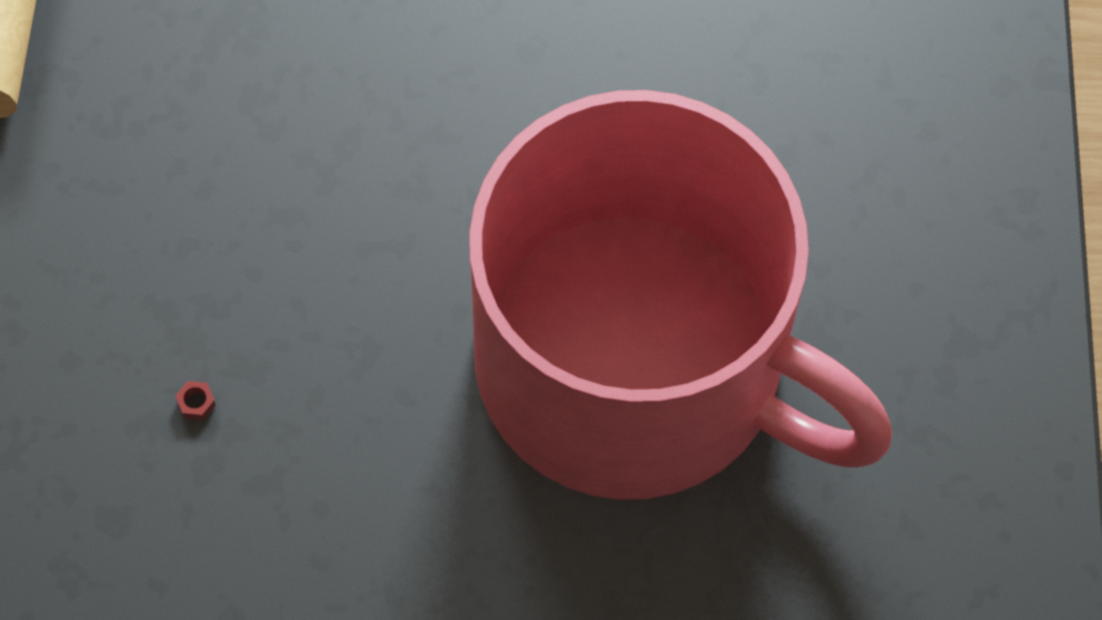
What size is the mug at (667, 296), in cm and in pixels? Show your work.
Physical size ~ 11.5 cm
Edge pixels: (637, 90), (695, 484)
Size in pixels = sqrt((695 - 637)**2 + (484 - 90)**2) = 398 px
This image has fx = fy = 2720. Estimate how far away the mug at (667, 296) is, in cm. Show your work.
Distance from the camera = focal length * physical size / size in pixels = 2720 * 11.5 / 398 = 78.6 cm
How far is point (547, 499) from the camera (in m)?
0.767
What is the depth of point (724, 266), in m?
0.789
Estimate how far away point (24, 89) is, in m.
0.813
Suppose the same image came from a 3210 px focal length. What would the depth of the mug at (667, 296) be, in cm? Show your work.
Distance from the camera = focal length * physical size / size in pixels = 3210 * 11.5 / 398 = 92.8 cm
